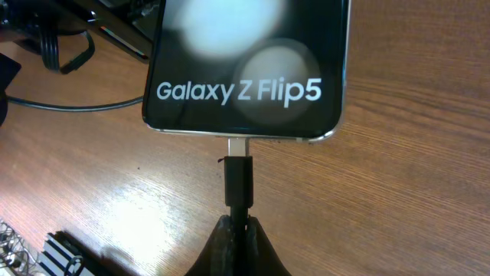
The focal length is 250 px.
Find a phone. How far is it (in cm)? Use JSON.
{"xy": [246, 80], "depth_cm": 8.4}
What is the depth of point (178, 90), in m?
0.091
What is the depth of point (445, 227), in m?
0.228
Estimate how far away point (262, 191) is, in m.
0.303
